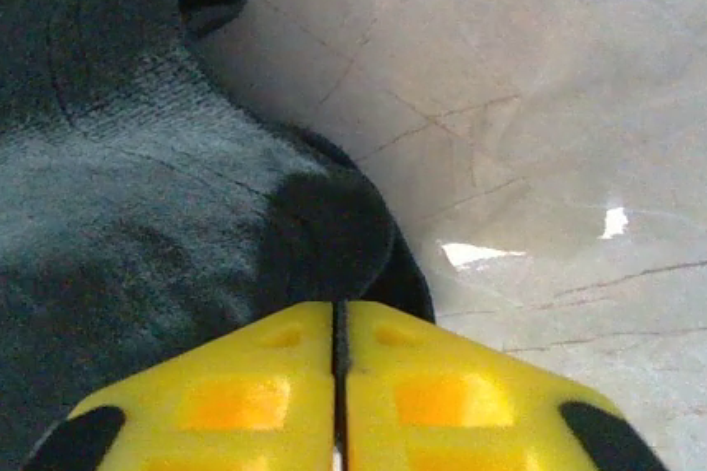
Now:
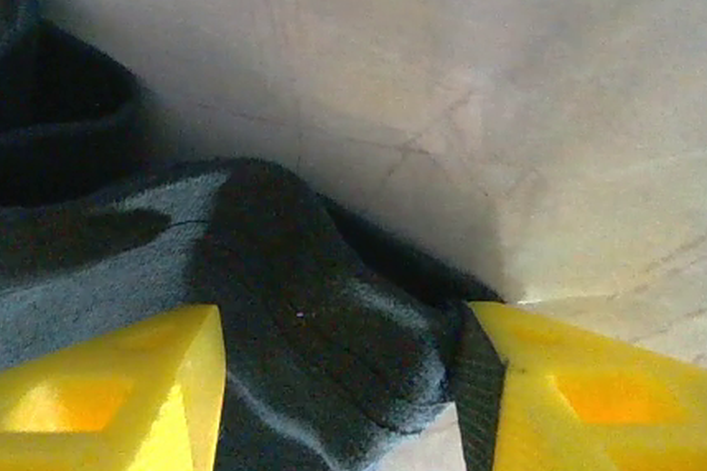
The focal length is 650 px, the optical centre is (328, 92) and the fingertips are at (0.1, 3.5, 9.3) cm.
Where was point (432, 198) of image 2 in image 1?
[427, 169]
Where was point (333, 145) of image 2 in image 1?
[371, 91]
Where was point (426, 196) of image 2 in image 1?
[422, 166]
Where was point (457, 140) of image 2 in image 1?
[479, 130]
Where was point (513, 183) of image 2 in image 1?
[501, 183]
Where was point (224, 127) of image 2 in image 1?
[282, 35]
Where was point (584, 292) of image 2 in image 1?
[500, 294]
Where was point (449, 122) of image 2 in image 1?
[482, 112]
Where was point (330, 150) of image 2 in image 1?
[365, 95]
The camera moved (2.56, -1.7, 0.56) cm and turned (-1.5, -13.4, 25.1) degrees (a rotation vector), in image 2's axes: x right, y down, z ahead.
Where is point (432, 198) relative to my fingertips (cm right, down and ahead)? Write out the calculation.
In image 1: (427, 169)
Lens distortion: small
Without the rotation = (427, 169) rotated by (1.5, 13.4, -25.1) degrees = (608, 70)
Parallax in x = 608 − 432 = 176 px
Pixels from centre = 608 − 328 = 280 px
Depth = (focal length × move right − pixels from centre × move ahead) ÷ parallax = (650 × 2.56 − 280 × 0.56) ÷ 176 = (1664 − 156.8) ÷ 176 = 1507.2 ÷ 176 = 8.6 cm
Right of the camera = (x − centre x) × depth ÷ focal length = (432 − 328) × 8.6 ÷ 650 = 1.4 cm
Down from the camera = (y − centre y) × depth ÷ focal length = (198 − 92) × 8.6 ÷ 650 = 1.4 cm
From the fingertips = (right, down, depth) − fingertips = (1.4, 1.4, 8.6) − (0.1, 3.5, 9.3) = (1.3, -2.1, -0.7) cm
Between the fingers? no
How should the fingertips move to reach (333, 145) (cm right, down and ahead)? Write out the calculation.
In image 1: (371, 91)
Lens distortion: small
Without the rotation = (371, 91) rotated by (1.5, 13.4, -25.1) degrees = (515, 21)
Parallax in x = 515 − 333 = 182 px
Pixels from centre = 515 − 328 = 187 px
Depth = (focal length × move right − pixels from centre × move ahead) ÷ parallax = (650 × 2.56 − 187 × 0.56) ÷ 182 = (1664 − 104.72) ÷ 182 = 1559.28 ÷ 182 = 8.6 cm
Right of the camera = (x − centre x) × depth ÷ focal length = (333 − 328) × 8.6 ÷ 650 = 0.1 cm
Down from the camera = (y − centre y) × depth ÷ focal length = (145 − 92) × 8.6 ÷ 650 = 0.7 cm
From the fingertips = (right, down, depth) − fingertips = (0.1, 0.7, 8.6) − (0.1, 3.5, 9.3) = (0.0, -2.8, -0.7) cm
Between the fingers? no
